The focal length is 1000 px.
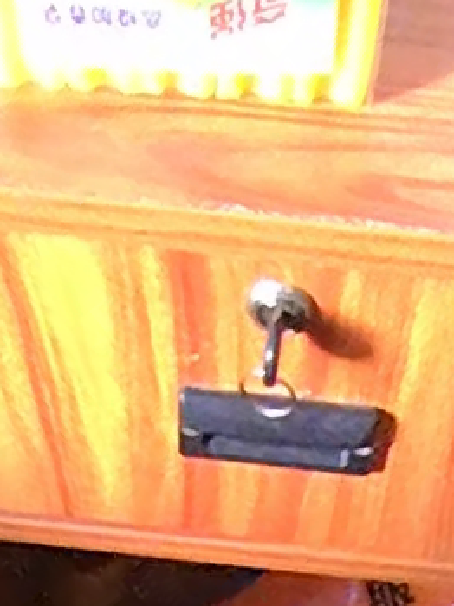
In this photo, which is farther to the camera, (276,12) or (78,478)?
(78,478)

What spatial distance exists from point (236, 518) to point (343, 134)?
19.0 centimetres

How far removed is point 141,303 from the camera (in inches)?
14.46

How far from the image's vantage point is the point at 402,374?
376 millimetres

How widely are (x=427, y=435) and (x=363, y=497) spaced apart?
2.07 inches

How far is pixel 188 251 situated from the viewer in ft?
1.13

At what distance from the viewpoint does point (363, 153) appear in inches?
13.81

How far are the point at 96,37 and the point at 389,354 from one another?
157 mm

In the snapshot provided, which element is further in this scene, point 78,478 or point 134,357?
point 78,478

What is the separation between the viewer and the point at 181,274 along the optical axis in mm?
352

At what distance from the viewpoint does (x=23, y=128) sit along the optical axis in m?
0.38

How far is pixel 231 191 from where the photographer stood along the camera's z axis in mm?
334

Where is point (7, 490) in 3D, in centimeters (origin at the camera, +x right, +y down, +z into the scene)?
(-9.8, 8.4, 46.0)

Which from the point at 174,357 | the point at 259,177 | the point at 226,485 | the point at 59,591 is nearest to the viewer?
the point at 259,177

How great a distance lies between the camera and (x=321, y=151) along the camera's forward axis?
1.151 ft

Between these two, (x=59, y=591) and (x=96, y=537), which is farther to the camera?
(x=59, y=591)

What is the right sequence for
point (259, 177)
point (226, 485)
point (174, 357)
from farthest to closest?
point (226, 485) → point (174, 357) → point (259, 177)

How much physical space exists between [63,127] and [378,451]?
0.18m

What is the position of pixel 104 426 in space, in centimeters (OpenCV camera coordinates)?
(-5.0, 5.1, 42.1)

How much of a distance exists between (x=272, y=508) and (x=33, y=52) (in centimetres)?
22.1

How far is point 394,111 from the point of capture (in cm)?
37.2

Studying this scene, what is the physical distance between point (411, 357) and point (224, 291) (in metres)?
0.07

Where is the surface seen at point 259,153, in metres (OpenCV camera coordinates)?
(0.011, -0.052, 0.346)
